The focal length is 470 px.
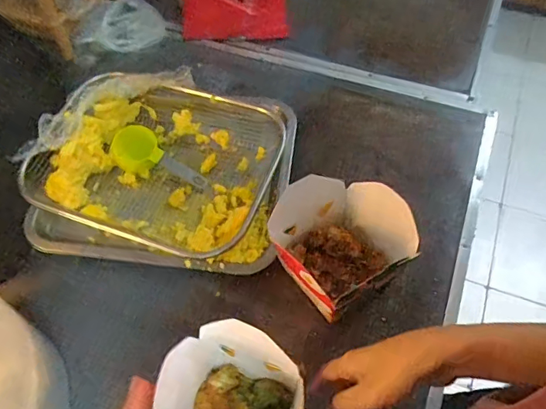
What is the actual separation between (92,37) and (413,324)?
23.97 inches

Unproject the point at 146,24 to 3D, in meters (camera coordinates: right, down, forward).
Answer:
(-0.196, -0.279, 0.722)

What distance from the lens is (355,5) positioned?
127.1cm

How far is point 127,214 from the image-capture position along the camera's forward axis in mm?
579

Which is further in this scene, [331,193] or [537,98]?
[537,98]

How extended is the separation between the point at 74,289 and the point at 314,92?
406mm

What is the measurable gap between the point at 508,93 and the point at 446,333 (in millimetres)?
1571

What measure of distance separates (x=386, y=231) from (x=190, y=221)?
9.09 inches

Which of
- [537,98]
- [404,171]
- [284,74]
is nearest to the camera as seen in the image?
[404,171]

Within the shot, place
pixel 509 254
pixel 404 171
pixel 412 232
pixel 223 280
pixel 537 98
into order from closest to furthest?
pixel 412 232, pixel 223 280, pixel 404 171, pixel 509 254, pixel 537 98

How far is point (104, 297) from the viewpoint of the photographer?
0.544 meters

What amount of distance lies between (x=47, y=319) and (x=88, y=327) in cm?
4.6

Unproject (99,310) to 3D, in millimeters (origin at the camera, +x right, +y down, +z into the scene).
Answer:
(-202, 123, 540)

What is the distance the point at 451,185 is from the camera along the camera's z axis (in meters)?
0.590

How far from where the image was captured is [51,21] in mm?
668

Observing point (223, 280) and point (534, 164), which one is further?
point (534, 164)

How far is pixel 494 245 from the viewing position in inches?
55.56

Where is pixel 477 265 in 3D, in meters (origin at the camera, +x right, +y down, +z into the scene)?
(0.597, 0.177, 1.381)

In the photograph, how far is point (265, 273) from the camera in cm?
52.4

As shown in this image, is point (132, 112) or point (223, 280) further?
point (132, 112)

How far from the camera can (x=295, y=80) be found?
67.9cm

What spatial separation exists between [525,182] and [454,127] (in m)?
1.020

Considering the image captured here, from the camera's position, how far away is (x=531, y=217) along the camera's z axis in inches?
57.24
